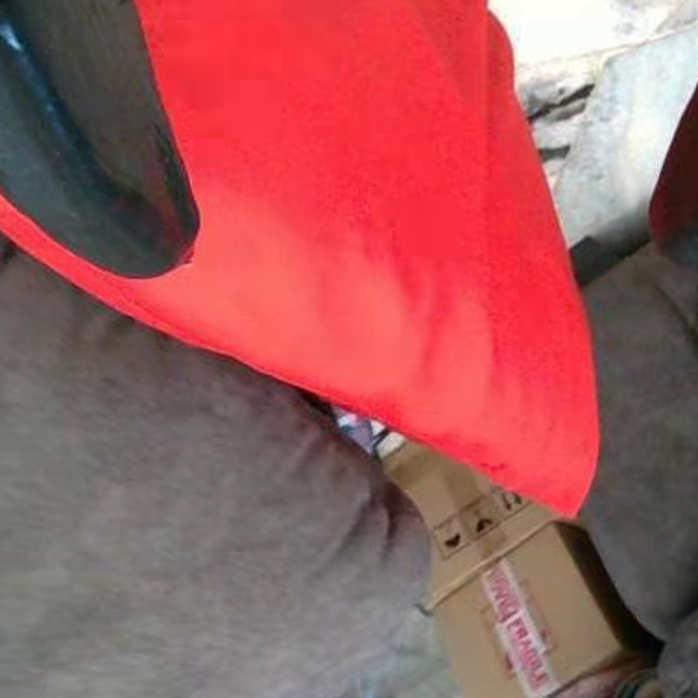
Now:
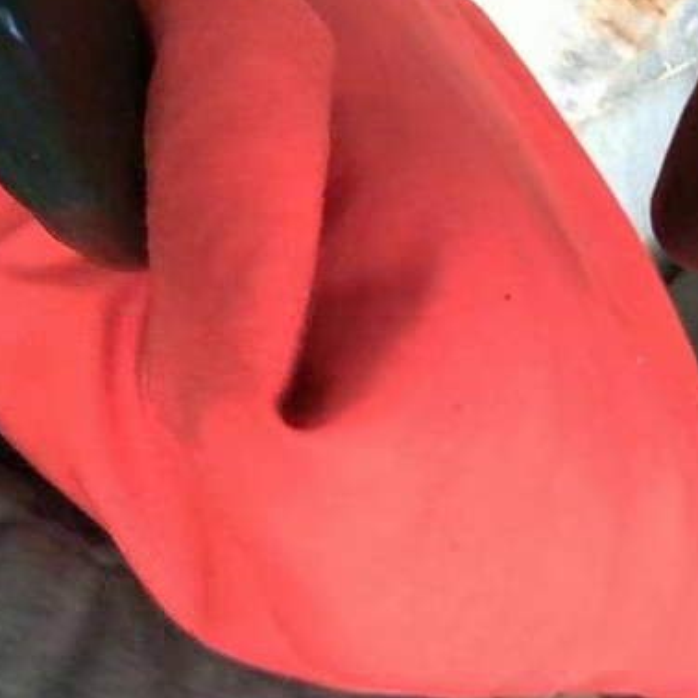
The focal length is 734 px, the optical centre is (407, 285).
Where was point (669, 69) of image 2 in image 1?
out of view
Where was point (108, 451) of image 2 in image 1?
hidden
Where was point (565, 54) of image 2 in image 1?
out of view
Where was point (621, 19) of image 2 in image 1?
out of view
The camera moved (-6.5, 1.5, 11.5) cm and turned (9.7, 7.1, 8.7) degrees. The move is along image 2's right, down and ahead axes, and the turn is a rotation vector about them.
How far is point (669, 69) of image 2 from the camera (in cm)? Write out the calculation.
Match in image 1: out of view, so can't triangulate
Estimated depth ≈ 78.9 cm
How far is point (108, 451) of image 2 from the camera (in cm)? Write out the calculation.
Match in image 1: hidden, so can't triangulate
Estimated depth ≈ 10.5 cm
